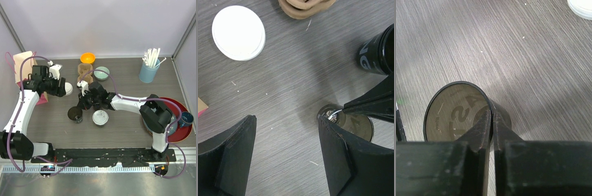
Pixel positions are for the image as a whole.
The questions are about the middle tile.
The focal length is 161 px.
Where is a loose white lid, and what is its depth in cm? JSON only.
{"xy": [238, 32], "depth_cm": 27.4}
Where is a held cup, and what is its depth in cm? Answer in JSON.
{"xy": [355, 124], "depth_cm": 28.1}
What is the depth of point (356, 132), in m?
0.282
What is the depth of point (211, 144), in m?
0.080
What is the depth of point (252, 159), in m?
0.340
